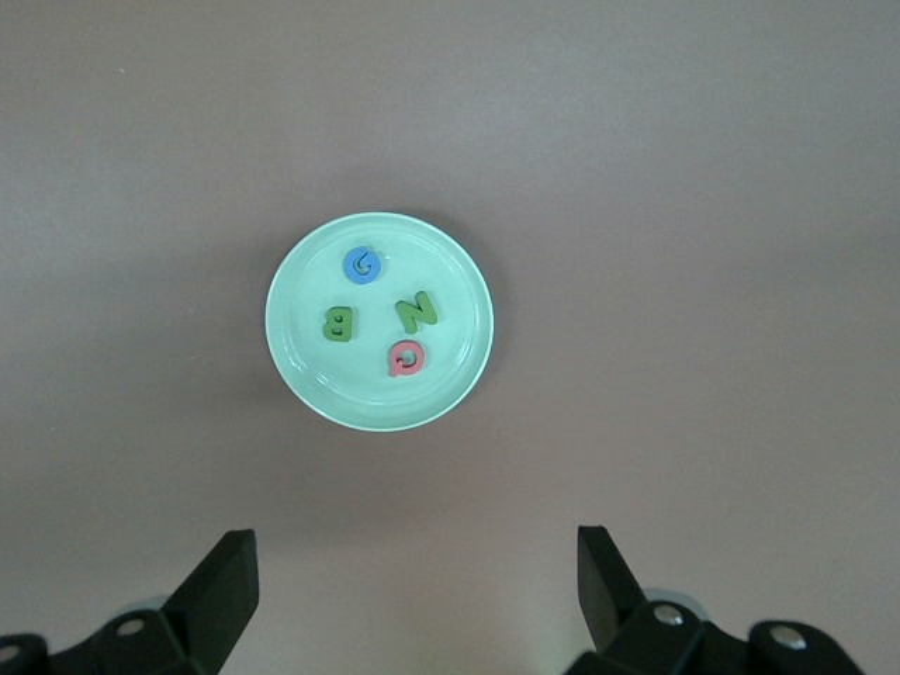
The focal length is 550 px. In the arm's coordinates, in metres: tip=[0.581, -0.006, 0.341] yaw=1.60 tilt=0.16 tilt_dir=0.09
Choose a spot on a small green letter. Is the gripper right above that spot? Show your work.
Small green letter: pixel (423, 312)
Going straight down, the gripper lands at: (433, 302)
Offset right in the picture ≈ -0.008 m
Offset up in the picture ≈ -0.009 m
Picture right, in the arm's axes = (cos(yaw), sin(yaw)) = (cos(1.60), sin(1.60)) = (-0.029, 1.000)
Picture up, in the arm's axes = (-sin(yaw), cos(yaw)) = (-1.000, -0.029)
Move = offset right · picture right + offset up · picture up = -0.008 · (-0.029, 1.000) + (-0.009) · (-1.000, -0.029) = (0.009, -0.008) m
New position = tip + move = (0.581, -0.006) + (0.009, -0.008) = (0.590, -0.014) m
Length of the move = √(0.009² + (-0.008)²) = 0.012 m
Lined up (within 0.02 m)? 0.012 < 0.02, so yes
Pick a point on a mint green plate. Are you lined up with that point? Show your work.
Mint green plate: pixel (348, 380)
Going straight down, the gripper lands at: (433, 302)
Offset right in the picture ≈ -0.081 m
Offset up in the picture ≈ -0.073 m
Picture right, in the arm's axes = (cos(yaw), sin(yaw)) = (cos(1.60), sin(1.60)) = (-0.029, 1.000)
Picture up, in the arm's axes = (-sin(yaw), cos(yaw)) = (-1.000, -0.029)
Move = offset right · picture right + offset up · picture up = -0.081 · (-0.029, 1.000) + (-0.073) · (-1.000, -0.029) = (0.075, -0.079) m
New position = tip + move = (0.581, -0.006) + (0.075, -0.079) = (0.656, -0.085) m
Length of the move = √(0.075² + (-0.079)²) = 0.109 m
Lined up (within 0.02 m)? 0.109 ≥ 0.02, so no
